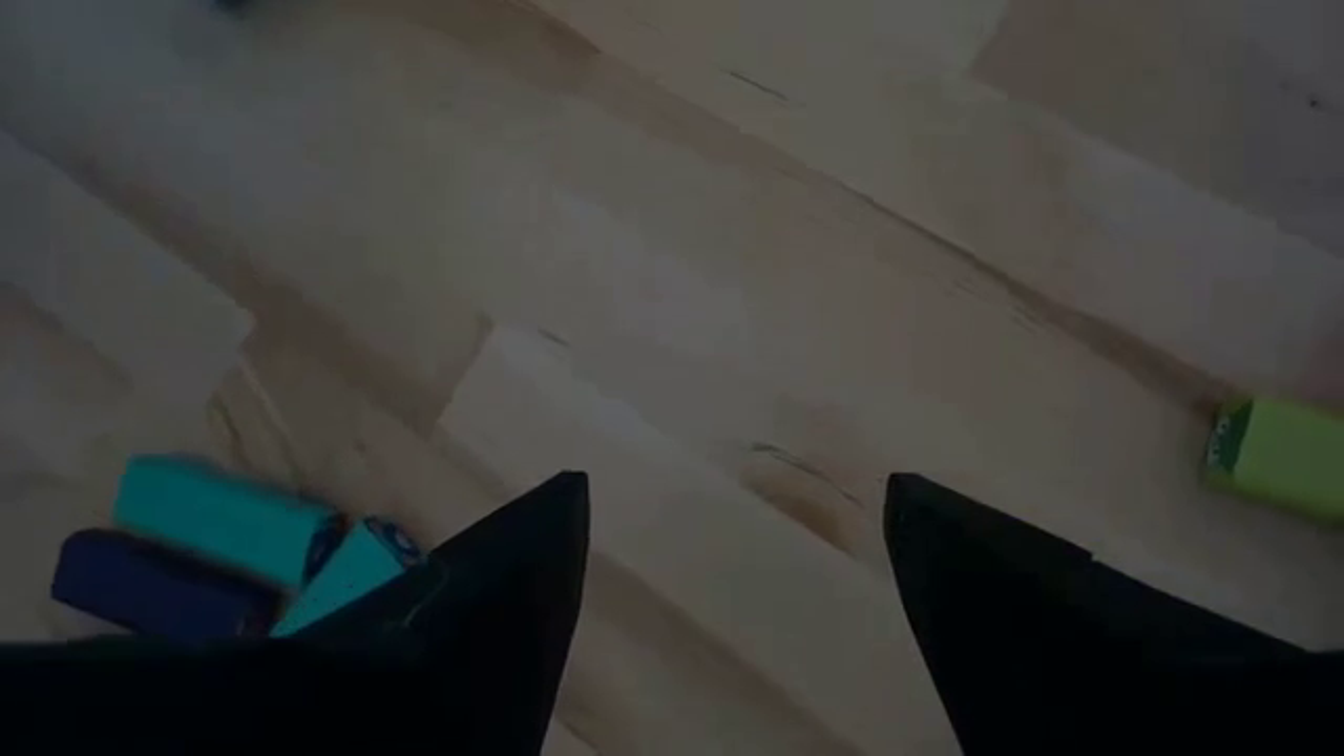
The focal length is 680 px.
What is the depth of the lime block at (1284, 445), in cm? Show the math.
Real size ≈ 2.5 cm
Endpoints: (1269, 502), (1296, 403)
Size in the image = sqrt((1296 - 1269)^2 + (502 - 403)^2) = 103 px
Distance = focal length * real size / size in the image = 680 * 2.5 / 103 = 16.5 cm
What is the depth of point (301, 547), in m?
0.21
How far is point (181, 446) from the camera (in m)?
0.24
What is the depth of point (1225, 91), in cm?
18.7
